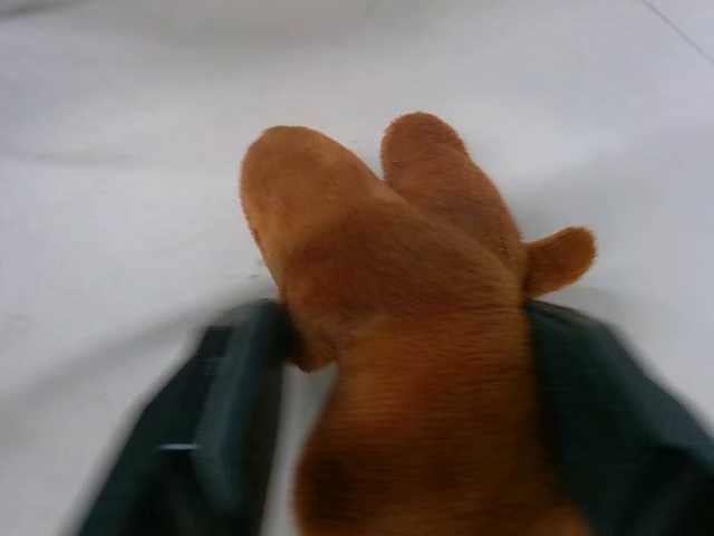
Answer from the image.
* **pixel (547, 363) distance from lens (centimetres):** 7.8
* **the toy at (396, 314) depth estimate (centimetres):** 7.9
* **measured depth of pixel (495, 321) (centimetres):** 8.0
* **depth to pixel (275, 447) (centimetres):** 8.5
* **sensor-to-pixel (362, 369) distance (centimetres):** 7.8
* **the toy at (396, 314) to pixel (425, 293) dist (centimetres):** 0.7
